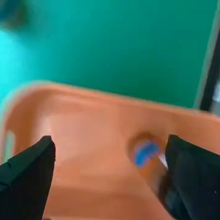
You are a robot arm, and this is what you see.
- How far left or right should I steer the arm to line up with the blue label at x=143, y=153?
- 5.1 centimetres right
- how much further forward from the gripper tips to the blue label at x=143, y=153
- 10.6 centimetres
